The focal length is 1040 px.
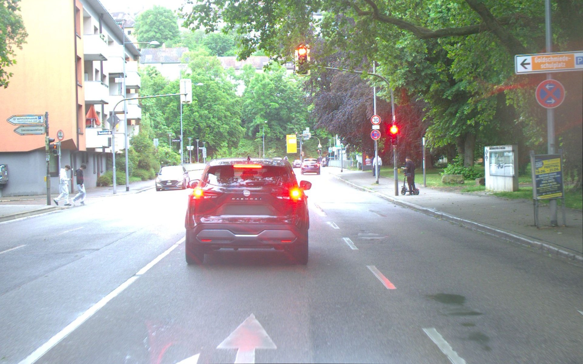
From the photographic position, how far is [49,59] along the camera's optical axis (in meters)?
56.2

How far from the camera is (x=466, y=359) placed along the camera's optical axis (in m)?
8.19

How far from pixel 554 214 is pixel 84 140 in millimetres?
36226

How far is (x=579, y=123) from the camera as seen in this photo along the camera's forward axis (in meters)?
32.0

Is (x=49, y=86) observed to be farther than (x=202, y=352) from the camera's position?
Yes

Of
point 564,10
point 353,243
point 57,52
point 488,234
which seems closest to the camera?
point 353,243

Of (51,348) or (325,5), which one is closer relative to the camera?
(51,348)

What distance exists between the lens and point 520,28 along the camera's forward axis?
32943mm

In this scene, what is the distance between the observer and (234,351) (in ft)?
27.9

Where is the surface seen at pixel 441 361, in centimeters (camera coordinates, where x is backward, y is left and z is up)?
(-814, -119, -142)

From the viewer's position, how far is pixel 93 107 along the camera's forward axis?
61.1m

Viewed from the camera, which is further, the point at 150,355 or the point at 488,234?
the point at 488,234

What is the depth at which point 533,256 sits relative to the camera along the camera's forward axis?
689 inches

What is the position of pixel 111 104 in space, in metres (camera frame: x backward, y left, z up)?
(-70.25, 12.03, 4.96)

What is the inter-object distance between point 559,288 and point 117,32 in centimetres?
6509

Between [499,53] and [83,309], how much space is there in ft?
90.8

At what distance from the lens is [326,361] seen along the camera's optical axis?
8170 mm

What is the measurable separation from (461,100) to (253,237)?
44825 millimetres

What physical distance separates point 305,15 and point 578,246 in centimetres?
2007

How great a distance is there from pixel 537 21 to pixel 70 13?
30.9 m

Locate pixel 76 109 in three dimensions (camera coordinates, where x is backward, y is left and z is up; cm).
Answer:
(-5636, 1151, 368)

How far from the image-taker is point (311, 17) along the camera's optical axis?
114ft

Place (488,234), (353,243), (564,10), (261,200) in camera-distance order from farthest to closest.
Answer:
(564,10), (488,234), (353,243), (261,200)
